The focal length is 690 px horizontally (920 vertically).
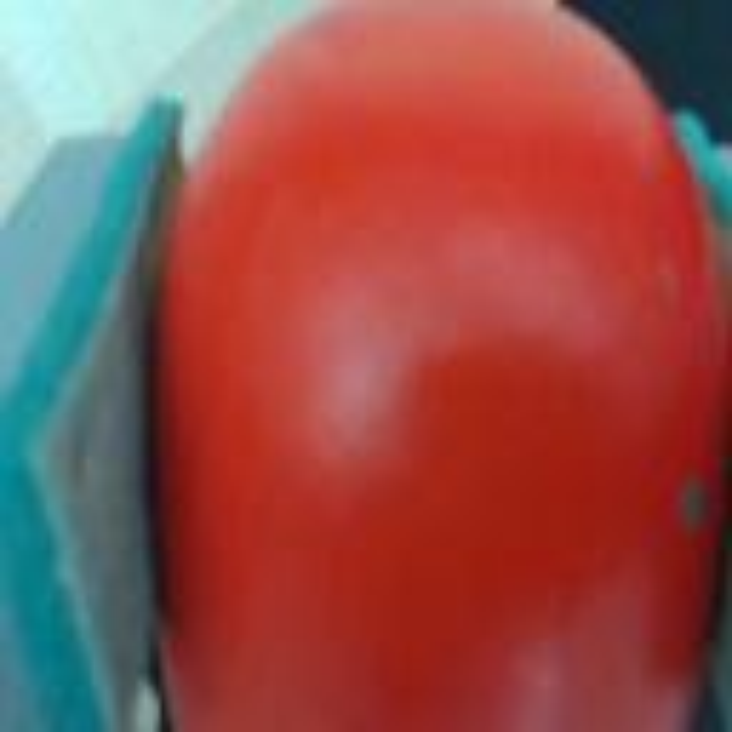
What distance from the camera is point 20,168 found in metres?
0.22

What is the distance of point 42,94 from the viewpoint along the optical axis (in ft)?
0.69

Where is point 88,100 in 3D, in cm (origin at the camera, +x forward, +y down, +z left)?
(21.0, -6.1, 8.2)

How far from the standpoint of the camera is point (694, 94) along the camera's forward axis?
0.680 feet

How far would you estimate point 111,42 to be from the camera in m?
0.20

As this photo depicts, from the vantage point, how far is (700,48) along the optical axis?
0.20m

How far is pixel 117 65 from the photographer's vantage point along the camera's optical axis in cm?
20.6

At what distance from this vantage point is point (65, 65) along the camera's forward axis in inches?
8.13

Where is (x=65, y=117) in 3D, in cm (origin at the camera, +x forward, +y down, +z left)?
(21.1, -5.8, 9.0)

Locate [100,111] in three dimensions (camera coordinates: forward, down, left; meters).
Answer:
(0.211, -0.059, 0.079)

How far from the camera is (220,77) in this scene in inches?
8.12

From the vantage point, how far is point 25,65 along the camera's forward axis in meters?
0.21
